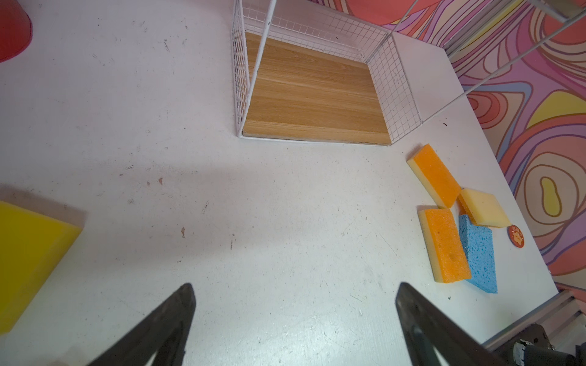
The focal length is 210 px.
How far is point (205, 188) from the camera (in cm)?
26.2
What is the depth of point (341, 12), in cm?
49.8
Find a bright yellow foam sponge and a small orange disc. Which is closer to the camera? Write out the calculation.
Bright yellow foam sponge: pixel (436, 178), depth ≈ 42.0 cm
Small orange disc: pixel (515, 235), depth ≈ 48.2 cm
Compare the depths: 42.0 < 48.2
Closer to the camera: bright yellow foam sponge
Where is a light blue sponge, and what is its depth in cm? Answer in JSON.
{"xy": [475, 235], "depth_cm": 40.9}
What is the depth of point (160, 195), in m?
0.24
